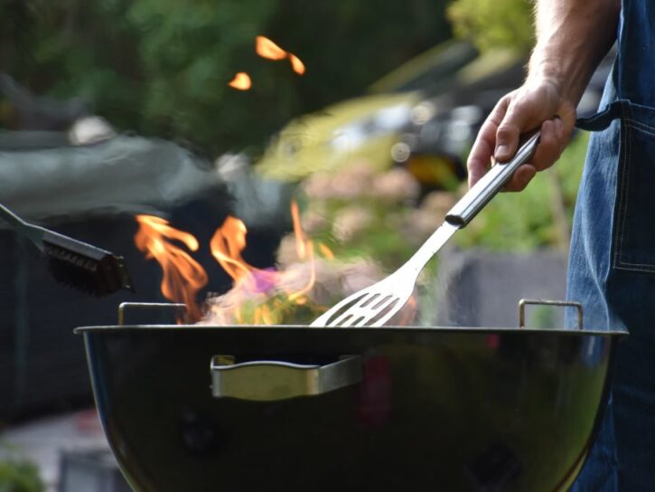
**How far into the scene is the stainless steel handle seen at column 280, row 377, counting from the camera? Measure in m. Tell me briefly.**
It's about 1.54 meters away.

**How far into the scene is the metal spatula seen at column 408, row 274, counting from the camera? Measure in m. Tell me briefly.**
It's about 1.78 meters away.

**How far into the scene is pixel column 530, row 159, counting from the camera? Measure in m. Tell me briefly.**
It's about 1.88 meters away.

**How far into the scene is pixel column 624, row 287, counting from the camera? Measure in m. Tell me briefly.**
It's about 1.91 meters away.

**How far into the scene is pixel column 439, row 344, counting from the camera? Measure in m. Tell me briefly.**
It's about 1.58 meters away.

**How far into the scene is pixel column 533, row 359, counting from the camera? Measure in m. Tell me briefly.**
It's about 1.60 meters away.

